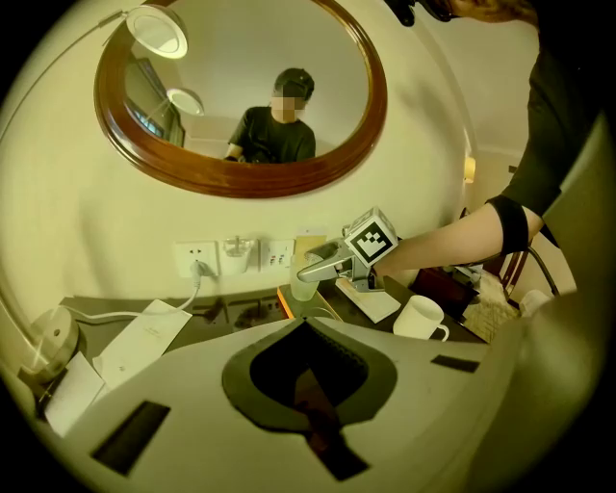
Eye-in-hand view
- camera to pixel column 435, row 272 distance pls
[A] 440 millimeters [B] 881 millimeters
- B
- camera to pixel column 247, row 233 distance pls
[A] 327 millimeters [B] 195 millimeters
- A
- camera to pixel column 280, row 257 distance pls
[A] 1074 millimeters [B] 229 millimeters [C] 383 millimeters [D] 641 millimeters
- C
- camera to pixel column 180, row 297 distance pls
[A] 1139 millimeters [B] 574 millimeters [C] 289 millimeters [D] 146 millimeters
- C
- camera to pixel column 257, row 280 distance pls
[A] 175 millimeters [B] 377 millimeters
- B
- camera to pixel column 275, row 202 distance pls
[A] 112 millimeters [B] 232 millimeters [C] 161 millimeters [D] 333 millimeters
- D
